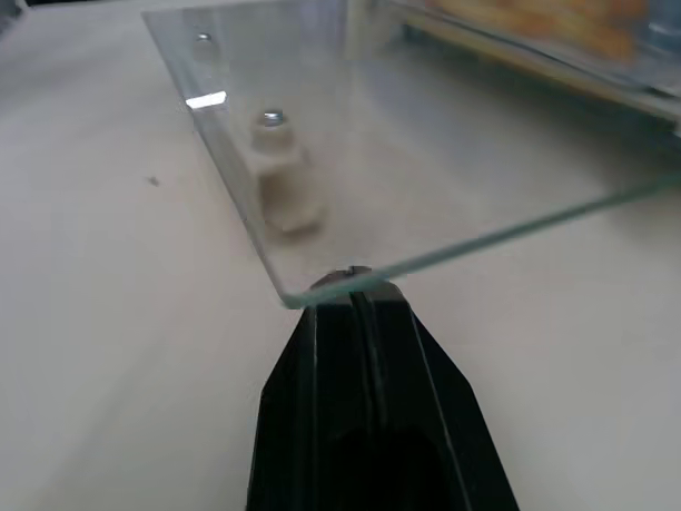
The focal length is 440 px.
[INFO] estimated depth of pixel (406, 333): 7.2 centimetres.
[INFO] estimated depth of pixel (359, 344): 6.9 centimetres.
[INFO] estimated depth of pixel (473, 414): 6.4 centimetres.
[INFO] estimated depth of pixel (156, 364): 13.2 centimetres.
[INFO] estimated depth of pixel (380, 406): 6.1 centimetres.
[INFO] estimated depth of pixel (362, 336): 7.0 centimetres.
